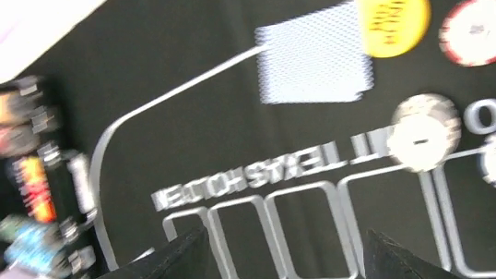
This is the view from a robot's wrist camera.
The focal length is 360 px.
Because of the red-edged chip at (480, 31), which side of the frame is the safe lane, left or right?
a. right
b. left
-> b. left
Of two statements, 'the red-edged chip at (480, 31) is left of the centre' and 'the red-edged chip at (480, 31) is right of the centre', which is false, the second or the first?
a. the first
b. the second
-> a. the first
